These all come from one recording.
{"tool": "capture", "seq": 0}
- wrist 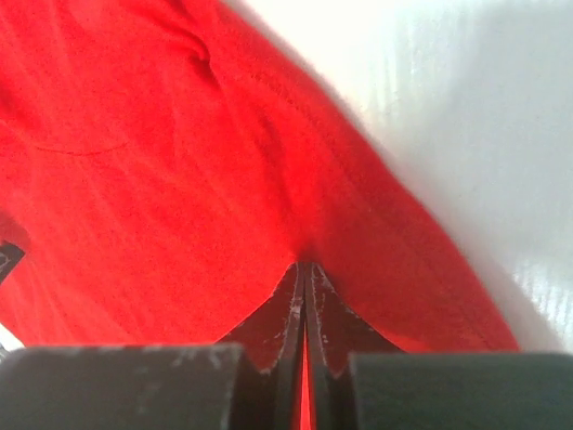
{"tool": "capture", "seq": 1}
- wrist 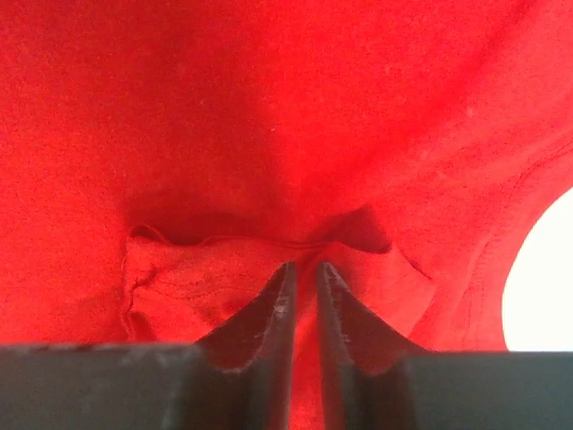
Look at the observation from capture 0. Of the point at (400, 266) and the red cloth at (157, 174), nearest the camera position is the point at (400, 266).
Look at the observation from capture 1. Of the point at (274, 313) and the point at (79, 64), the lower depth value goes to the point at (274, 313).
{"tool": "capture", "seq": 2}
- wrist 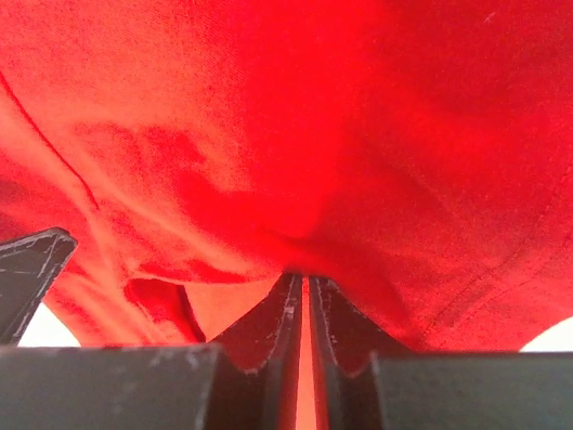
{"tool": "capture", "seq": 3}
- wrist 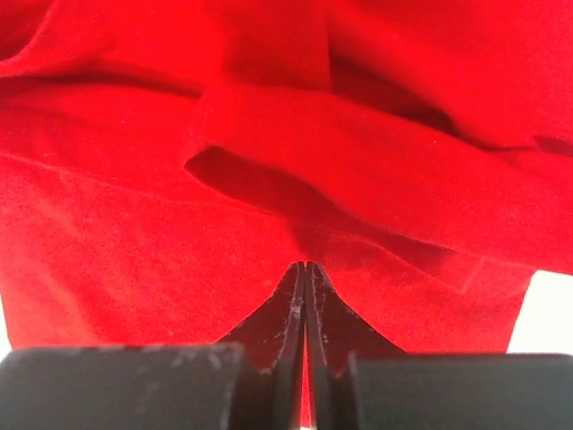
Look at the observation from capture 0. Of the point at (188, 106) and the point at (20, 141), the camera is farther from the point at (20, 141).
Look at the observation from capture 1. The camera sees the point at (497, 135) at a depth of 15.2 cm.
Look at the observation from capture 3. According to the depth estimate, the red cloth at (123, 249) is 17.5 cm from the camera.
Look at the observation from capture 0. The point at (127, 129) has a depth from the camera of 17.2 cm.
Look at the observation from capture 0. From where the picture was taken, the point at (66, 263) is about 29.6 cm away.
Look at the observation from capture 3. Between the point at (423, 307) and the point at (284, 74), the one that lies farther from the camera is the point at (423, 307).
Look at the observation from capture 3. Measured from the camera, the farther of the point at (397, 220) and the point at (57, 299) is the point at (57, 299).
